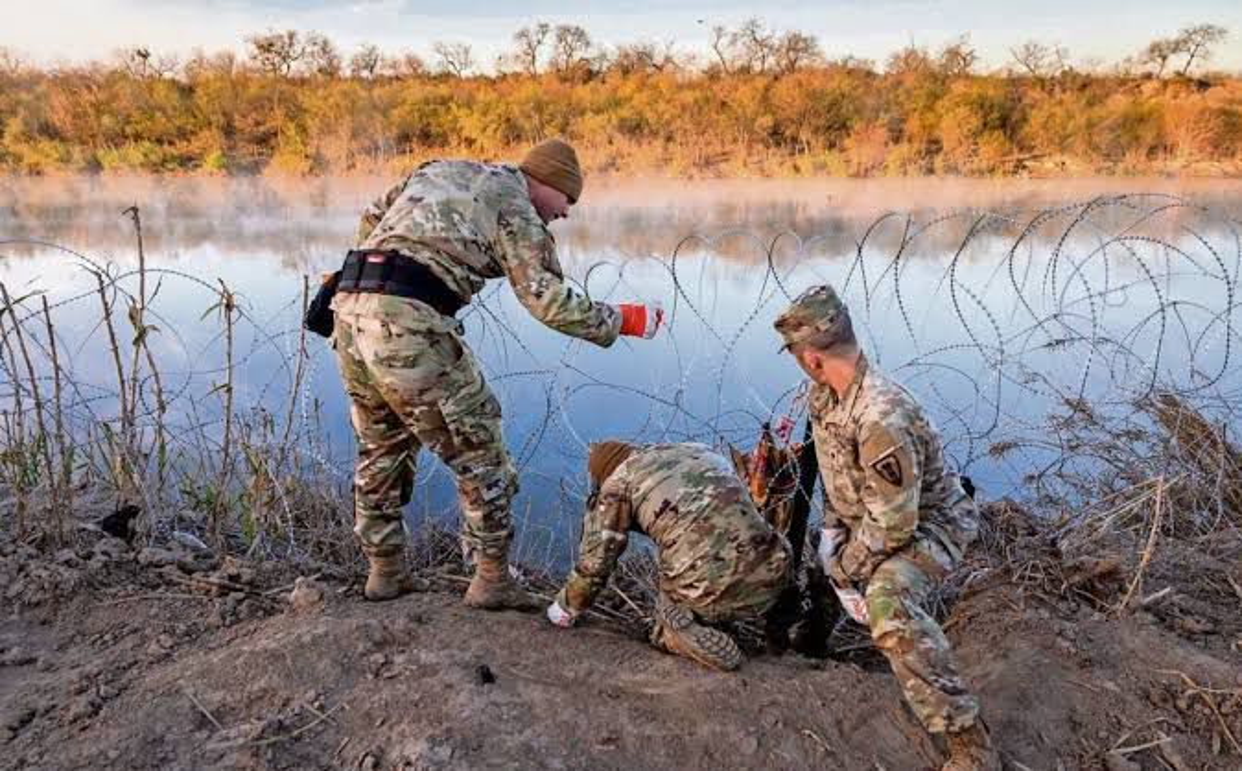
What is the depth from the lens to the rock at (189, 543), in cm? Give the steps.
Edges: (171, 533), (211, 549)
Actual size across the line of sight ≈ 18.5 cm
Size in the image = √((211 - 171)² + (549 - 533)²) = 43 px
Focal length ≈ 910 px
Distance from the camera = focal length × actual size / size in the image = 910 × 18.5 / 43 = 391.5 cm
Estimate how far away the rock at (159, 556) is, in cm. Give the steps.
Edges: (137, 555), (177, 559)
Actual size across the line of sight ≈ 15.7 cm
Size in the image = √((177 - 137)² + (559 - 555)²) = 40 px
Distance from the camera = focal length × actual size / size in the image = 910 × 15.7 / 40 = 357.2 cm
